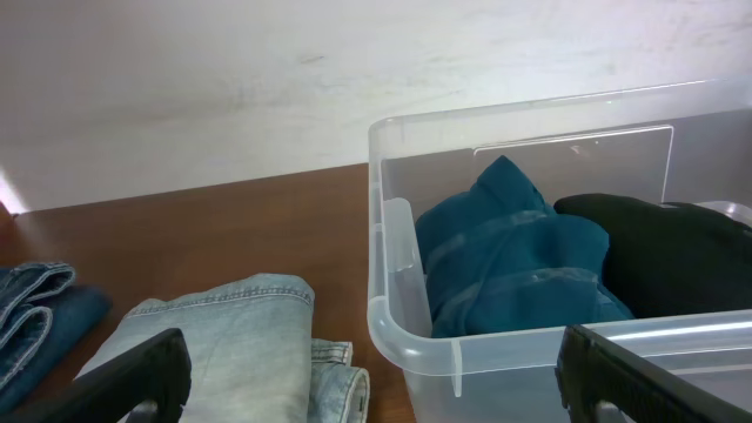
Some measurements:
the blue garment seen at (512, 256) horizontal side vs hand:
right
the container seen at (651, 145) separation from fingertips:
40.0 cm
gripper tip distance to the cloth seen at (677, 264):
24.7 cm
the blue garment seen at (512, 256) camera range:
27.1 cm
